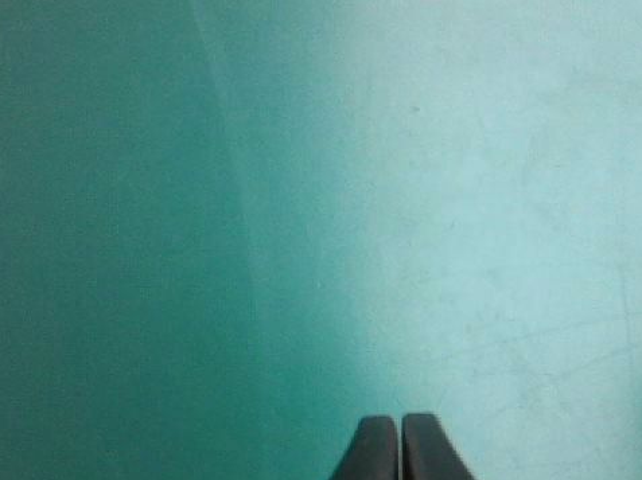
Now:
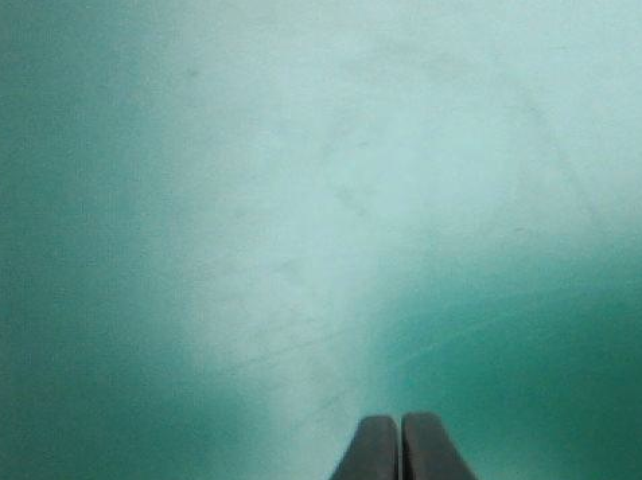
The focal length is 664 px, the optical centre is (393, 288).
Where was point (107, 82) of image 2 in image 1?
[342, 121]
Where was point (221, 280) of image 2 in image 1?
[432, 283]
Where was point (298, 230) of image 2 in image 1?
[497, 239]
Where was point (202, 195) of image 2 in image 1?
[417, 211]
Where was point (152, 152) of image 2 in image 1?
[377, 177]
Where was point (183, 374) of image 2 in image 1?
[403, 363]
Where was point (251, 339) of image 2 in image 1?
[458, 334]
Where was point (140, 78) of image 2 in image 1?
[367, 116]
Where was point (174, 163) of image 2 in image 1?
[394, 185]
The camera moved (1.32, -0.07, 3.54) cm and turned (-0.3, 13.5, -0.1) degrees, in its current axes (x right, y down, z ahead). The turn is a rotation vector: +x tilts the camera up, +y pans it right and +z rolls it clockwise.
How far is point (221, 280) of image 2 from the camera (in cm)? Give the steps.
Match in image 1: (432, 283)
Lens distortion: small
Without the rotation = (432, 283) rotated by (0.3, -13.5, 0.1) degrees = (274, 279)
Shift in x = 274 - 221 = 53 px
Pixels from centre = 274 - 393 = -119 px
Depth = (focal length · move right - pixels from centre · move ahead) / shift = (664 · 1.32 - (-119) · 3.54) / 53 = (876.48 - (-421.26)) / 53 = 1297.74 / 53 = 24.5 cm
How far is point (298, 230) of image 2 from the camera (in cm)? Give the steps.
Match in image 1: (497, 239)
Lens distortion: small
Without the rotation = (497, 239) rotated by (0.3, -13.5, 0.1) degrees = (340, 236)
Shift in x = 340 - 298 = 42 px
Pixels from centre = 340 - 393 = -53 px
Depth = (focal length · move right - pixels from centre · move ahead) / shift = (664 · 1.32 - (-53) · 3.54) / 42 = (876.48 - (-187.62)) / 42 = 1064.1 / 42 = 25.3 cm
